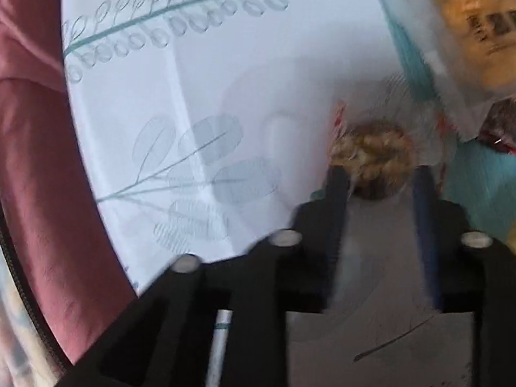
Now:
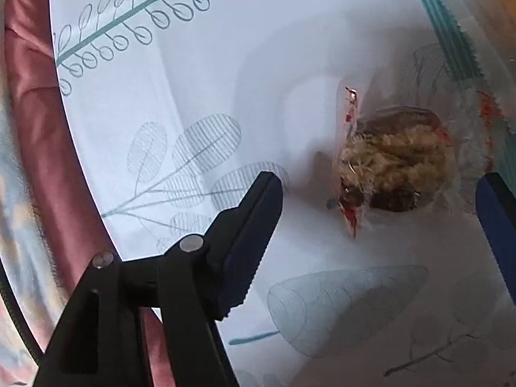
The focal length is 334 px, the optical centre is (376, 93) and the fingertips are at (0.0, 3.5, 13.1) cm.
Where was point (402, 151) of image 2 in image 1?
[378, 150]
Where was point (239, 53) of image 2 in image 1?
[246, 65]
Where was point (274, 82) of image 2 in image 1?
[274, 92]
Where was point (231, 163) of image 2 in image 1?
[232, 157]
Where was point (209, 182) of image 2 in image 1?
[210, 173]
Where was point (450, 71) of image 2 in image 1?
[413, 94]
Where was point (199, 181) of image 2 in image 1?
[201, 171]
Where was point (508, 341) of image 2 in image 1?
[461, 332]
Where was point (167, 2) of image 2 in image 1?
[184, 13]
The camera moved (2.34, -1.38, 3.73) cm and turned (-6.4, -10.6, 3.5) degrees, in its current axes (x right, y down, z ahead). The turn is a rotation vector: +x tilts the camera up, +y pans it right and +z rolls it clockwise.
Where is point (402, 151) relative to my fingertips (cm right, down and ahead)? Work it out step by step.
Same point in image 1: (378, 150)
Lens distortion: small
With the camera's turn undone = (378, 150) rotated by (6.4, 10.6, -3.5) degrees = (443, 111)
Shift in x = 443 - 402 = 41 px
Pixels from centre = 443 - 376 = 67 px
Depth = (focal length × move right - pixels from centre × move ahead) / shift = (334 × 2.34 - 67 × 3.73) / 41 = (781.56 - 249.91) / 41 = 531.65 / 41 = 13.0 cm
Right of the camera = (x - centre x) × depth / focal length = (402 - 376) × 13.0 / 334 = 1.0 cm
Down from the camera = (y - centre y) × depth / focal length = (151 - 93) × 13.0 / 334 = 2.3 cm
Offset = (right, down, depth) - fingertips = (1.0, 2.3, 13.0) - (0.0, 3.5, 13.1) = (1.0, -1.2, -0.1) cm
Between the fingers? maybe
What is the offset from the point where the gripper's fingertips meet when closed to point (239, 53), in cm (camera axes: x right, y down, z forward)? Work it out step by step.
Same point in image 1: (246, 65)
Lens distortion: small
With the camera's turn undone = (246, 65) rotated by (6.4, 10.6, -3.5) degrees = (309, 35)
Shift in x = 309 - 239 = 70 px
Pixels from centre = 309 - 376 = -67 px
Depth = (focal length × move right - pixels from centre × move ahead) / shift = (334 × 2.34 - (-67) × 3.73) / 70 = (781.56 - (-249.91)) / 70 = 1031.47 / 70 = 14.7 cm
Right of the camera ≈ -6.4 cm
Down from the camera ≈ -1.9 cm
Offset = (right, down, depth) - fingertips = (-6.4, -1.9, 14.7) - (0.0, 3.5, 13.1) = (-6.4, -5.4, 1.6) cm
Between the fingers? no
